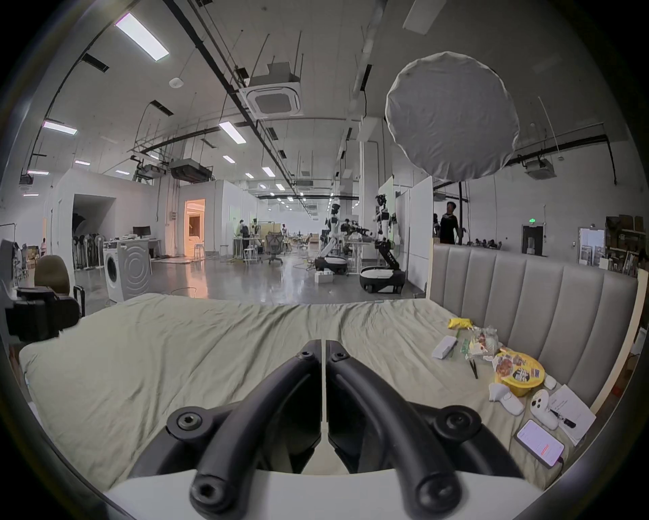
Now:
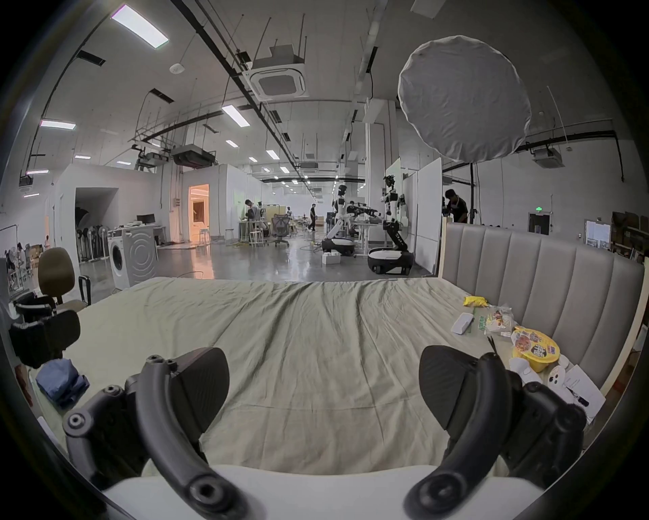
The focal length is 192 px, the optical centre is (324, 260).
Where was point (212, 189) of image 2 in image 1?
[208, 204]
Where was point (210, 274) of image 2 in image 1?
[203, 290]
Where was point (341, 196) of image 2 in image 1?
[334, 215]
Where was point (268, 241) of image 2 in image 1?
[262, 258]
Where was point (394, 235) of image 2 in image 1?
[386, 254]
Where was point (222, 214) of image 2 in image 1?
[217, 229]
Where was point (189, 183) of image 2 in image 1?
[186, 197]
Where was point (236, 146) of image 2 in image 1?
[233, 162]
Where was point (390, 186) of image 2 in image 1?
[382, 205]
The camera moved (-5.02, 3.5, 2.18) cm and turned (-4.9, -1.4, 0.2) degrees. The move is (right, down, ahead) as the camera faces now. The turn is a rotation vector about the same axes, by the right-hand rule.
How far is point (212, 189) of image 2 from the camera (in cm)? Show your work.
Same point in image 1: (208, 204)
Lens distortion: too large to triangulate
Estimated depth: about 619.6 cm
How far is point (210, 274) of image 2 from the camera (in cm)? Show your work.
Same point in image 1: (203, 290)
Lens distortion: too large to triangulate
Estimated depth: about 295.1 cm
